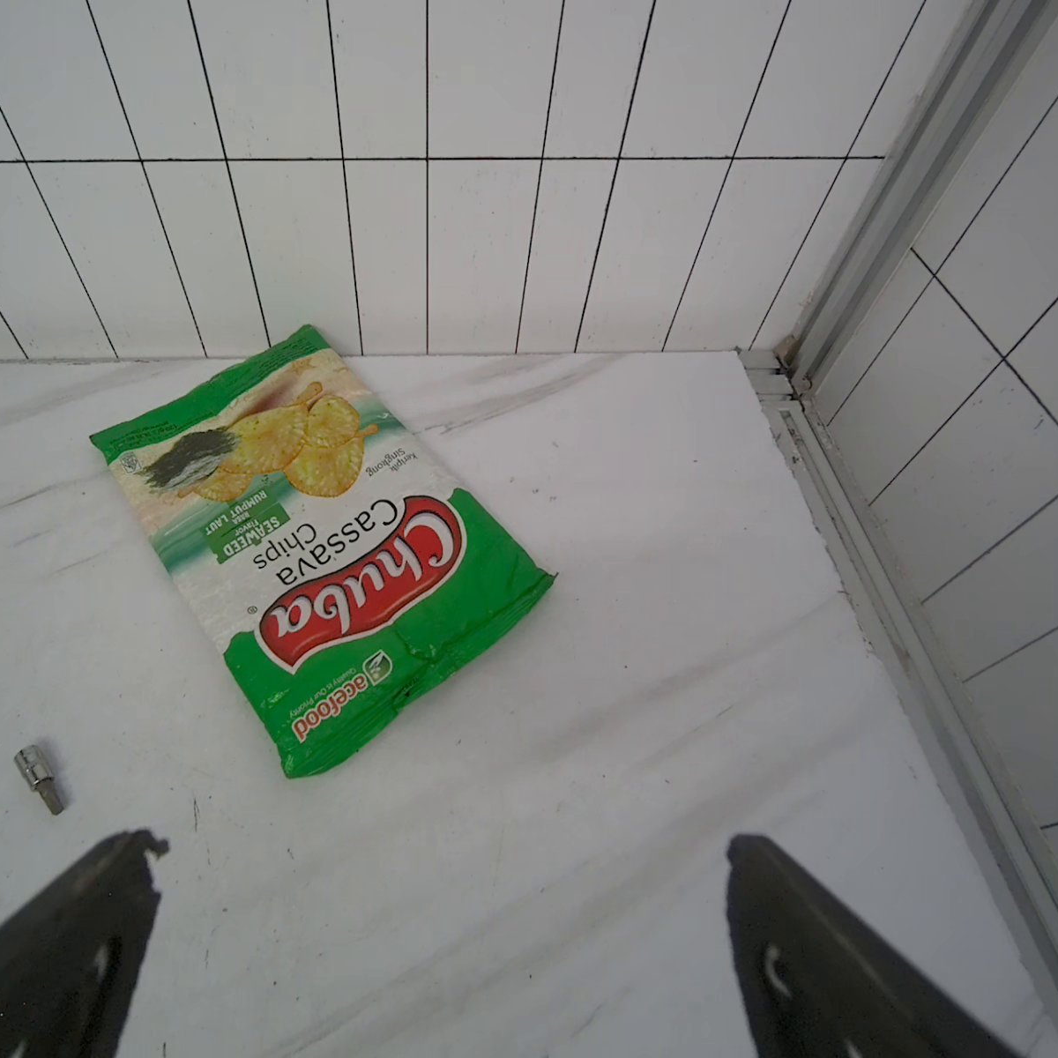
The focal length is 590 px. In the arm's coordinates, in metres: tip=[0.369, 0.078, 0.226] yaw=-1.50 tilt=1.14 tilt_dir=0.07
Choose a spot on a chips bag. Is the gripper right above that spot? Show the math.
Chips bag: pixel (320, 549)
Where the gripper would land: (441, 976)
Gap right in the image ≈ -0.078 m
Gap up in the image ≈ 0.201 m
Image right, in the arm's axes = (cos(yaw), sin(yaw)) = (cos(-1.50), sin(-1.50)) = (0.071, -0.997)
Image up, in the arm's axes = (-sin(yaw), cos(yaw)) = (0.997, 0.071)
Move = gap right × image right + gap up × image up = -0.078 × (0.071, -0.997) + 0.201 × (0.997, 0.071) = (0.195, 0.092) m
New position = tip + move = (0.369, 0.078) + (0.195, 0.092) = (0.564, 0.170) m
Distance to move = √(0.195² + 0.092²) = 0.216 m
Lined up (within 0.02 m)? 0.216 ≥ 0.02, so no
